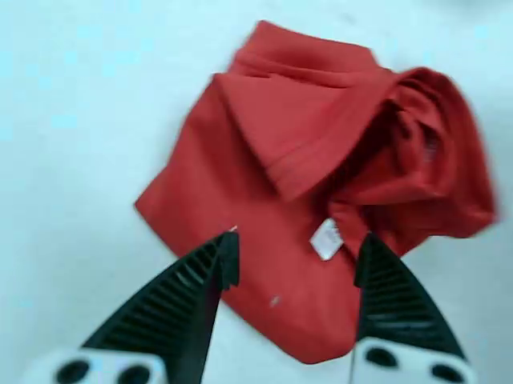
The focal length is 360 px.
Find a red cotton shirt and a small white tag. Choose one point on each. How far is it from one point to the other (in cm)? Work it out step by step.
Red cotton shirt: pixel (303, 136), depth ≈ 20.2 cm
Small white tag: pixel (326, 242), depth ≈ 21.5 cm
Gap across the image ≈ 6.3 cm
Depth gap = 21.5 - 20.2 = 1.3 cm
Distance = sqrt(gap across the image^2 + depth gap^2) = sqrt(6.3^2 + 1.3^2) = 6.4 cm
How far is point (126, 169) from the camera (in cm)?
23.0
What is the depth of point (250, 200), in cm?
21.9
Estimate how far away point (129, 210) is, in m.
0.234
